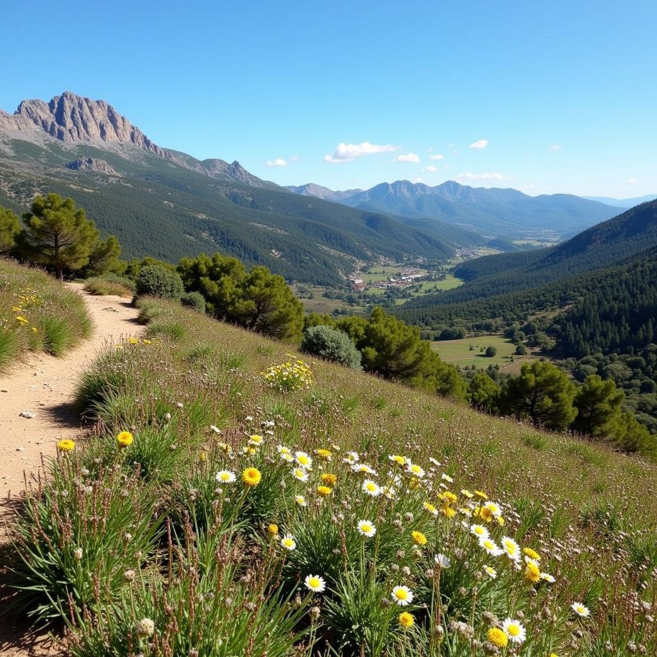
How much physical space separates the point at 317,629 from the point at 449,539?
1.00 meters

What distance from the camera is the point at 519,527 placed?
3.79 m

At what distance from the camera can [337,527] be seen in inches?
101

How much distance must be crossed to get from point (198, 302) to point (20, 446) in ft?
59.3

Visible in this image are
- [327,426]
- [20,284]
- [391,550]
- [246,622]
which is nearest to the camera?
[246,622]

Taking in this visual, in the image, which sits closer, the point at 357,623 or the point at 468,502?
the point at 357,623

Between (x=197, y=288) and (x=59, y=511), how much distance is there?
29435 millimetres

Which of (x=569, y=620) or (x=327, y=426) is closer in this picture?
(x=569, y=620)

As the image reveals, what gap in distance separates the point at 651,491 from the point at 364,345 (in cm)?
2028

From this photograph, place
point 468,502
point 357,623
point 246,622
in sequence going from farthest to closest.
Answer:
point 468,502 > point 357,623 > point 246,622

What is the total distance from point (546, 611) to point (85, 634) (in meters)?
2.12

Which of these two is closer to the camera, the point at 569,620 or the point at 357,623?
the point at 357,623

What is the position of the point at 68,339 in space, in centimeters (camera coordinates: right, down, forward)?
(-571, 23, 841)

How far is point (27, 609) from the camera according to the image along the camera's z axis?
7.25ft

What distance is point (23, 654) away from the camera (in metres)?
1.98

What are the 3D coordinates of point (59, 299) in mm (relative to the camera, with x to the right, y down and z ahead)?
(-7308, -795, 10414)

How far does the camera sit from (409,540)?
8.78ft

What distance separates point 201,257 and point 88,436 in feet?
96.5

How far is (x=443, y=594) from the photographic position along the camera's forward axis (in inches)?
97.7

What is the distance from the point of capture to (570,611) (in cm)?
278

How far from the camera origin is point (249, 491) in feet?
9.89

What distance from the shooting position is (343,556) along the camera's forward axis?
2475mm

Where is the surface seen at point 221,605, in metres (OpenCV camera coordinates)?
(-0.45, 1.16, 1.60)
